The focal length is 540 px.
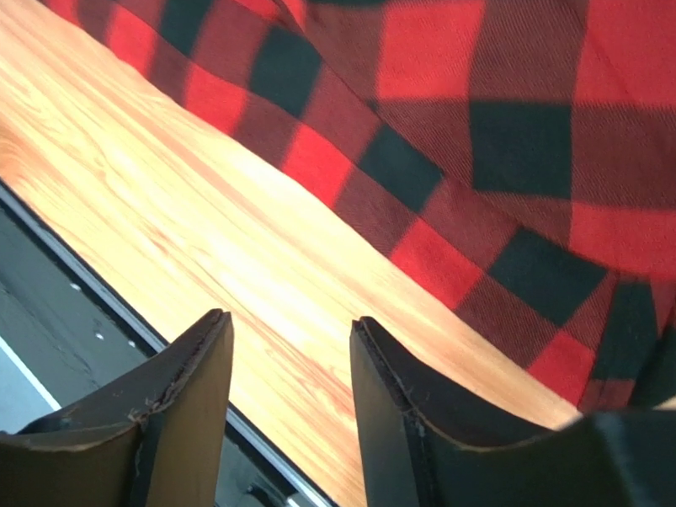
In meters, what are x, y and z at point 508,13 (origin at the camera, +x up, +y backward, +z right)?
(0.090, -0.211, 0.064)

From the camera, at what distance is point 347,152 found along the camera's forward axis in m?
0.265

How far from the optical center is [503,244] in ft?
0.790

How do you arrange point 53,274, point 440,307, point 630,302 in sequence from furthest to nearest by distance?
point 53,274
point 440,307
point 630,302

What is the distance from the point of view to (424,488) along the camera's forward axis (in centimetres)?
6.2

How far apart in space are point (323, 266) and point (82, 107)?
219 mm

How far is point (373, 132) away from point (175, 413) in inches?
7.69

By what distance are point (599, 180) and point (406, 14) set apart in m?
0.102

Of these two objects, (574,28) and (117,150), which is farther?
(117,150)

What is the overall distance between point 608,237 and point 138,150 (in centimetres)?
28.0

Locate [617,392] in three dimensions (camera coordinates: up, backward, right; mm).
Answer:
(-57, -230, 113)

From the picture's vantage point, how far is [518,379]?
0.851 ft

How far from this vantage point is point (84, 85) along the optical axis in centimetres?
36.8

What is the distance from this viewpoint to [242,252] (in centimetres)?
32.6

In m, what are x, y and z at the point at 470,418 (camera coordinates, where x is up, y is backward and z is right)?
(-0.023, -0.078, 0.019)

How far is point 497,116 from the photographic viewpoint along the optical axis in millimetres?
223

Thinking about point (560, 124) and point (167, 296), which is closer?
point (560, 124)

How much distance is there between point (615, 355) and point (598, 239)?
48mm

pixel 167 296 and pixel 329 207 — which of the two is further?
pixel 167 296

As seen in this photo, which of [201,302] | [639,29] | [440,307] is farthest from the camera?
[201,302]

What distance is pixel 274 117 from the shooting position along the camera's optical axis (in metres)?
0.279

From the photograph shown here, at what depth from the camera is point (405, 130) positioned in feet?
0.806

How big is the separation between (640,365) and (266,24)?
0.226m
